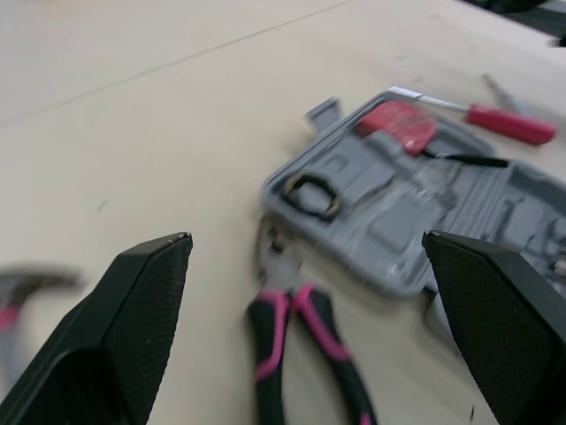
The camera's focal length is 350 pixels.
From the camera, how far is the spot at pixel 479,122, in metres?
0.346 metres.

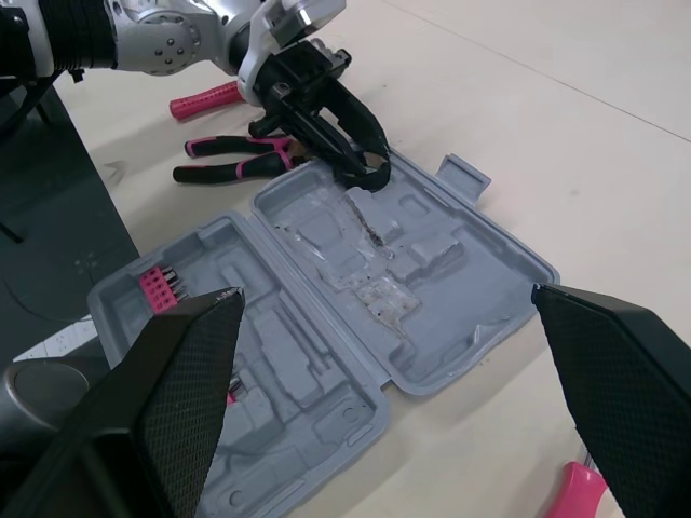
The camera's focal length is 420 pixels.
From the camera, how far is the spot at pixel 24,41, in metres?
0.255 metres.

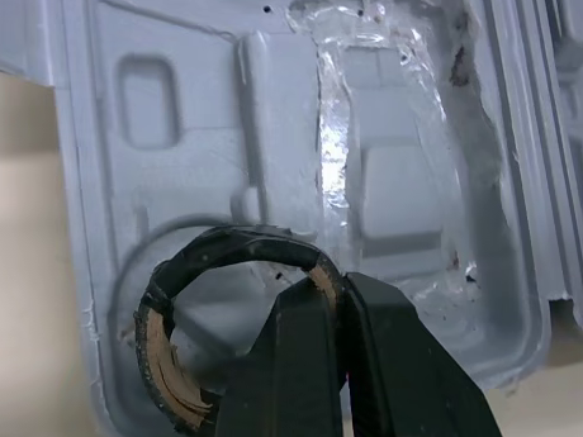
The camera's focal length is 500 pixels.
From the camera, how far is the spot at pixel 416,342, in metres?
0.072 metres.

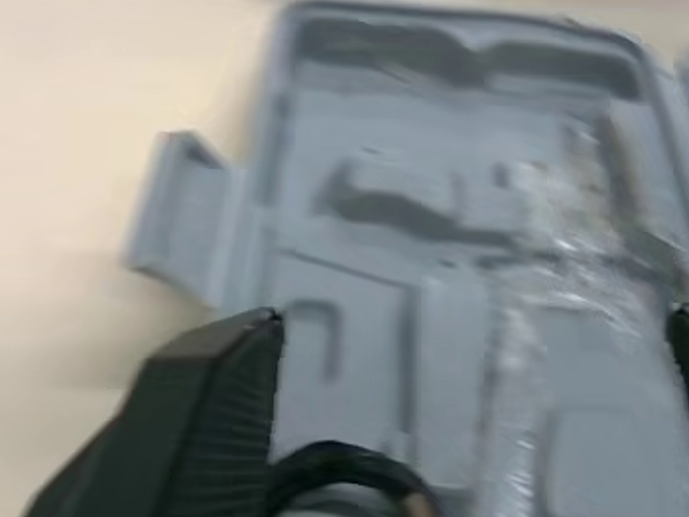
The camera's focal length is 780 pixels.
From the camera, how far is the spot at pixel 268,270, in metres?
0.184 metres.

